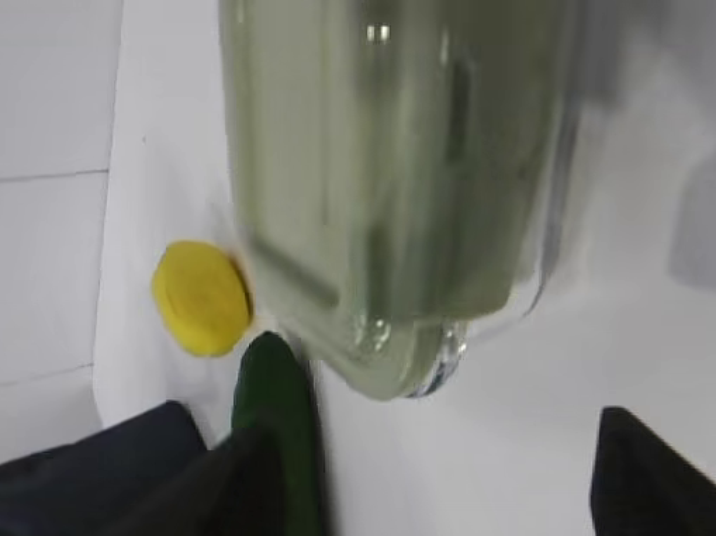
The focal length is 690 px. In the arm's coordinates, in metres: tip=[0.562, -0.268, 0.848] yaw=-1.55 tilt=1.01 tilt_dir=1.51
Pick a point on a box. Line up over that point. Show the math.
Box: pixel (395, 184)
Where the gripper would land: (691, 364)
Error right in the picture ≈ -0.031 m
Error up in the picture ≈ 0.042 m
Picture right, in the arm's axes = (cos(yaw), sin(yaw)) = (cos(-1.55), sin(-1.55)) = (0.021, -1.000)
Picture up, in the arm's axes = (-sin(yaw), cos(yaw)) = (1.000, 0.021)
Move = error right · picture right + error up · picture up = -0.031 · (0.021, -1.000) + 0.042 · (1.000, 0.021) = (0.041, 0.032) m
New position = tip + move = (0.562, -0.268) + (0.041, 0.032) = (0.603, -0.236) m
Distance to move = √(0.041² + 0.032²) = 0.052 m
Lined up already (within 0.02 m)? 0.052 ≥ 0.02, so no
